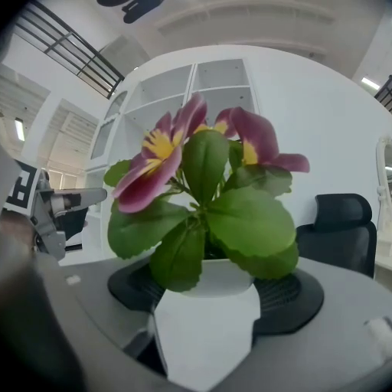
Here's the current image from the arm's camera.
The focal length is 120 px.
- For the spot at <287, 135> and the spot at <231, 272>, which is farther from the camera? Tell me briefly.
- The spot at <287, 135> is farther.
- Answer this for the image: the spot at <303, 104> closer to the camera than the small white round pot @ <209, 279>? (yes/no)
- no
- Work out how far the spot at <202, 156> is from the camera's viewpoint. Roughly is fine. Tell me briefly.
- 65 mm.
- So how far away from us is the spot at <148, 95> in this picture? Roughly is fine. Tell me briefly.
- 669 mm.
- Compute the depth of the spot at <155, 133> in camera coordinates. Roughly is fine. Tell me briefly.
- 67 mm, roughly.
- How far away does the pink-and-yellow flowers @ <195, 141> sit from the point where this was shot? Roughly is fine. Tell me briefly.
- About 65 mm.
- does the spot at <185, 161> exceed 100 mm in distance from the camera
(yes/no)
- no
